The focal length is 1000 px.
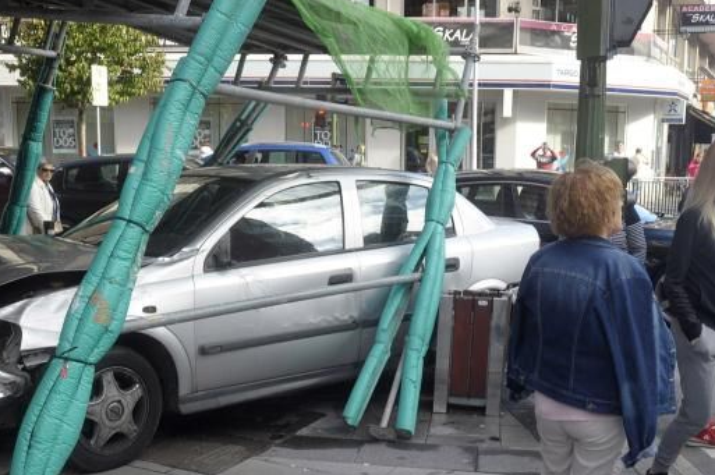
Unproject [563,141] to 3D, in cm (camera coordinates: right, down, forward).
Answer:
(644, -298, 3126)

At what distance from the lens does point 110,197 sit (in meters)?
16.5

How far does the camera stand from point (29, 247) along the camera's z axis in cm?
591

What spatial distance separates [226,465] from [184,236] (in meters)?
1.37

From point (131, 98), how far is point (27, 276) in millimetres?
24491

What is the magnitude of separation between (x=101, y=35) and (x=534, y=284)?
908 inches

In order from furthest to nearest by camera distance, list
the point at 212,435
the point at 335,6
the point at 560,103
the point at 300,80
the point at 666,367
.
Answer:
the point at 560,103
the point at 300,80
the point at 212,435
the point at 335,6
the point at 666,367

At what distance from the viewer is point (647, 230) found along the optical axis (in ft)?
37.1

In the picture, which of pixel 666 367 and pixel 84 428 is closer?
pixel 666 367

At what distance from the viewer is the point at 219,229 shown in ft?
19.3

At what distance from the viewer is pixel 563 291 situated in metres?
3.55

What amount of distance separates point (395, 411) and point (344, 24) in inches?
102

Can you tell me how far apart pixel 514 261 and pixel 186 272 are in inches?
111

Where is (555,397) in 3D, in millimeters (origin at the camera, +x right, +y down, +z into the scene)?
(716, 580, 3556)

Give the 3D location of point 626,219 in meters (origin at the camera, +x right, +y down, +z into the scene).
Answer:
(2.32, -0.15, 8.57)

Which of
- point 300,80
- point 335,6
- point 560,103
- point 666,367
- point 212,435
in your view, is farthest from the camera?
point 560,103

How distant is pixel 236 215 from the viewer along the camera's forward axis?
5982 mm

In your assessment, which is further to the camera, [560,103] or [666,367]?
[560,103]

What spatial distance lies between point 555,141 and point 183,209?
25927 millimetres

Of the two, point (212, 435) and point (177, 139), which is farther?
point (212, 435)

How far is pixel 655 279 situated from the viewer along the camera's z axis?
1066cm

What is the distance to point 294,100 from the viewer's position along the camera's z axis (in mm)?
4702

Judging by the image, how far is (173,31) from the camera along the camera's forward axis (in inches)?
197
